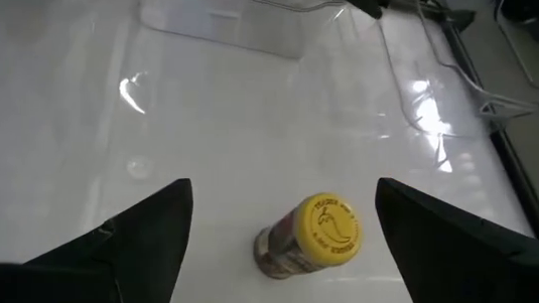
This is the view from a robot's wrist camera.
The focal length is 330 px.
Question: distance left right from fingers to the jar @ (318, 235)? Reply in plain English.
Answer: The horizontal offset in the image from the tool tip to the jar @ (318, 235) is 0.03 meters to the right.

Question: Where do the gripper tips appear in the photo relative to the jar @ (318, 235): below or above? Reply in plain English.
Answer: In the photo, the gripper tips are above the jar @ (318, 235).

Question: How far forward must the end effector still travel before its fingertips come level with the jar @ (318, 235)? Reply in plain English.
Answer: The fingertips would come level with the jar @ (318, 235) after a forward move of 0.09 meters.

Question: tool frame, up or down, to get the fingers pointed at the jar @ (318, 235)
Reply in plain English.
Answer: For pointing at the jar @ (318, 235), the required vertical shift in the gripper's own frame is down.

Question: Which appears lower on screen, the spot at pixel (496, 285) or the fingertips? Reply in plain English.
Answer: The spot at pixel (496, 285) is lower in the photo.

